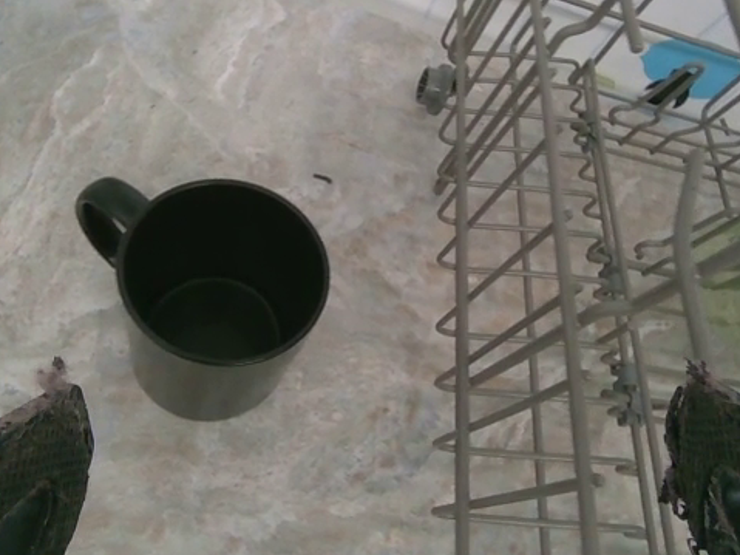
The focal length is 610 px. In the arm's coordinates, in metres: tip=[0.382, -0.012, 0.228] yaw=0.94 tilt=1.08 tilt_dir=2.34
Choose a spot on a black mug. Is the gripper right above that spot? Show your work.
Black mug: at (218, 262)
Spot straight below the gripper: (232, 533)
Error right in the picture ~ -0.025 m
Error up in the picture ~ 0.121 m
Picture right, in the arm's axes = (cos(yaw), sin(yaw)) = (cos(0.94), sin(0.94)) = (0.590, 0.808)
Picture up, in the arm's axes = (-sin(yaw), cos(yaw)) = (-0.808, 0.590)
Move = error right * picture right + error up * picture up = -0.025 * (0.590, 0.808) + 0.121 * (-0.808, 0.590) = (-0.113, 0.051) m
Target = tip + move = (0.382, -0.012) + (-0.113, 0.051) = (0.269, 0.039) m
Distance to move = sqrt((-0.113)**2 + 0.051**2) = 0.124 m
Lined up (within 0.02 m)? 0.124 >= 0.02, so no
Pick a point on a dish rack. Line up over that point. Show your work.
Dish rack: at (566, 300)
Spot straight below the gripper: (232, 533)
Error right in the picture ~ 0.082 m
Error up in the picture ~ 0.056 m
Picture right, in the arm's axes = (cos(yaw), sin(yaw)) = (cos(0.94), sin(0.94)) = (0.590, 0.808)
Picture up, in the arm's axes = (-sin(yaw), cos(yaw)) = (-0.808, 0.590)
Move = error right * picture right + error up * picture up = 0.082 * (0.590, 0.808) + 0.056 * (-0.808, 0.590) = (0.003, 0.099) m
Target = tip + move = (0.382, -0.012) + (0.003, 0.099) = (0.385, 0.087) m
Distance to move = sqrt(0.003**2 + 0.099**2) = 0.099 m
Lined up before moving (within 0.02 m)? 0.099 >= 0.02, so no
